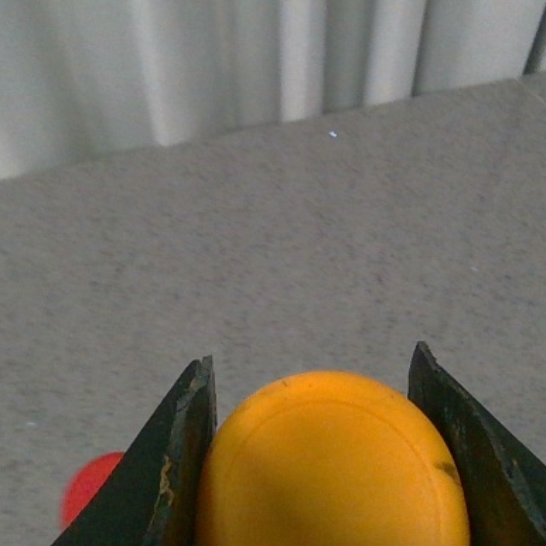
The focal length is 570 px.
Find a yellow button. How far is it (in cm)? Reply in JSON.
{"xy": [328, 484], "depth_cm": 7.5}
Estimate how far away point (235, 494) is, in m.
0.076
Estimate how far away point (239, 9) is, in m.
0.440
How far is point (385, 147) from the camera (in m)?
0.479
